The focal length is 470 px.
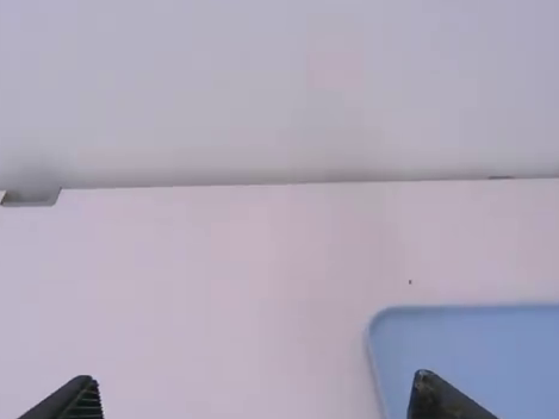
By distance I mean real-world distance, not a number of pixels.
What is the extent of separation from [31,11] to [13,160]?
186mm

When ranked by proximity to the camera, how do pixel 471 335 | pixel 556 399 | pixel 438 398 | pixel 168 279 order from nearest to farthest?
pixel 438 398
pixel 556 399
pixel 471 335
pixel 168 279

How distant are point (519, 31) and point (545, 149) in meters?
0.166

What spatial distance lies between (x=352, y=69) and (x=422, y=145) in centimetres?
13.7

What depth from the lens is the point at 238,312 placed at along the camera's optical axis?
41.8 cm

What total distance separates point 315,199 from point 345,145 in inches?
2.96

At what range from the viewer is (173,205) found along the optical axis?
53.3 cm

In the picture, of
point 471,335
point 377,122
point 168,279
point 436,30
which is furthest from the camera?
point 377,122

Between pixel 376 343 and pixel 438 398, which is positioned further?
pixel 376 343

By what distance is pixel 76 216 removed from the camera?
1.679 feet

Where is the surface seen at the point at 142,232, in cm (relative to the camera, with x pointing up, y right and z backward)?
(-2.5, -14.8, -49.5)

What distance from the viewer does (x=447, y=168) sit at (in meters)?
0.596

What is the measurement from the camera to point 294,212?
0.530m

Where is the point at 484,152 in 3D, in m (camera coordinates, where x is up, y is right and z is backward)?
(0.068, 0.249, -0.586)

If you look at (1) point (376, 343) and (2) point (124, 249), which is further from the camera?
(2) point (124, 249)

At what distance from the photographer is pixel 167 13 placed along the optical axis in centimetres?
45.2

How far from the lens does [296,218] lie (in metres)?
0.523

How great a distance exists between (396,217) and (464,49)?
0.187 metres

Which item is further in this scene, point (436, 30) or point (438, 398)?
point (436, 30)

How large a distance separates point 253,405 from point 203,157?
30.7 centimetres

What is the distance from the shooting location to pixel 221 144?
1.806ft

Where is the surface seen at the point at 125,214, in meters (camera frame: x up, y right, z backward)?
(-0.006, -0.173, -0.517)

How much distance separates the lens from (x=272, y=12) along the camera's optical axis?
459 millimetres
